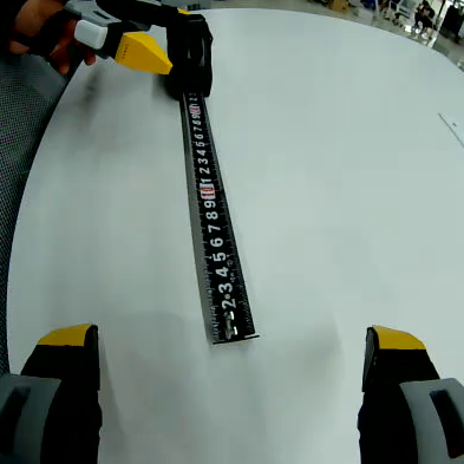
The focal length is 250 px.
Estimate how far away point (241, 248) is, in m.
0.17
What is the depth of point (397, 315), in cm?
14.7
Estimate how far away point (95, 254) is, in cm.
16.3
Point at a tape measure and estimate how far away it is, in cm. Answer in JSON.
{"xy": [224, 298], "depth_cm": 14.2}
